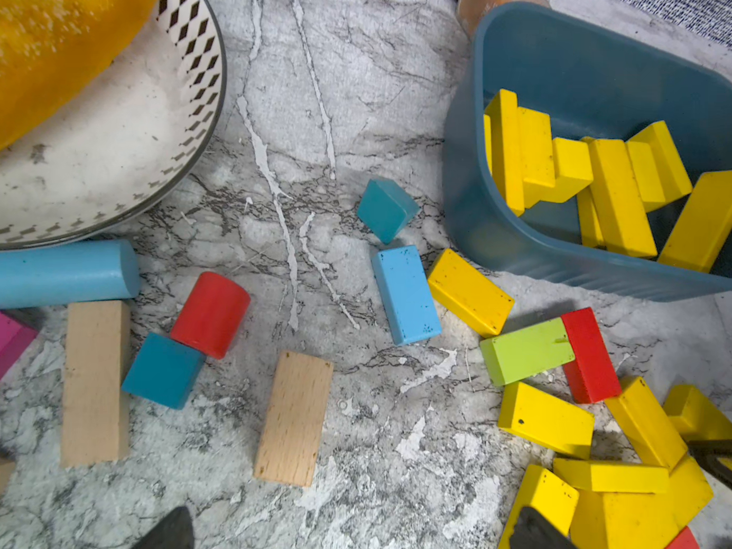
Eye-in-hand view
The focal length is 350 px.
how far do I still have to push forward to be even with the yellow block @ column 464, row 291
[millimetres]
Approximately 152 millimetres.
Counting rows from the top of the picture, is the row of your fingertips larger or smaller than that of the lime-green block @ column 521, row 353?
Larger.
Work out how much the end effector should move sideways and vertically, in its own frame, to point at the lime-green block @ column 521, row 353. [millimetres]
113 millimetres right, then 32 millimetres down.
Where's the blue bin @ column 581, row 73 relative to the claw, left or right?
Right.
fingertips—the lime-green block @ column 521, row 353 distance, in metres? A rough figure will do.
Approximately 0.18 metres.
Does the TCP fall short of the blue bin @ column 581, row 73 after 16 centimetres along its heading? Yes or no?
Yes.
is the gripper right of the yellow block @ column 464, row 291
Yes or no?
No.
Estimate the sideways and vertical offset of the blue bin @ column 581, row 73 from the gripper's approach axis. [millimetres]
173 millimetres right, then 124 millimetres up.
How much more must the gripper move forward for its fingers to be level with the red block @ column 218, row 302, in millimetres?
Approximately 104 millimetres.
